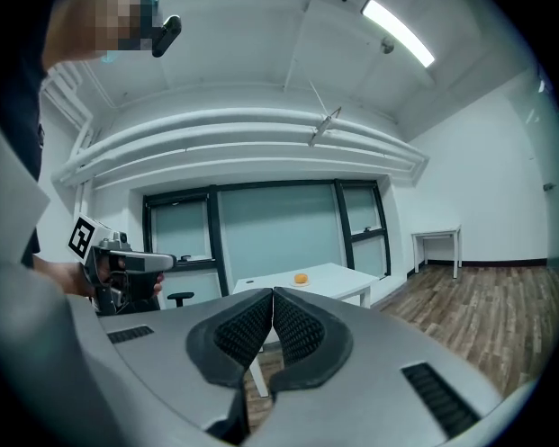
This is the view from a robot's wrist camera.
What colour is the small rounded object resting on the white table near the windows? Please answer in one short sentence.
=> The object is orange.
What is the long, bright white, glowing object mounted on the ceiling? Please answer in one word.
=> Light
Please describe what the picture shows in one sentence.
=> A wide-angle view past a pair of dark gripper fingers shows a white room with tables, large dark-framed windows, overhead pipes, and a person at the left holding a device with a square black-and-white marker.
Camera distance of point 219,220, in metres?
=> 1.52
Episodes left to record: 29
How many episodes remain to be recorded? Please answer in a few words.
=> 29 episodes
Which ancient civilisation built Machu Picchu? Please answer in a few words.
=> The Inca civilisation
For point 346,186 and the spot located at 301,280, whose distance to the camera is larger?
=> point 346,186
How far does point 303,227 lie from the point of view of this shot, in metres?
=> 1.80
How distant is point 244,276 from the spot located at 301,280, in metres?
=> 0.91
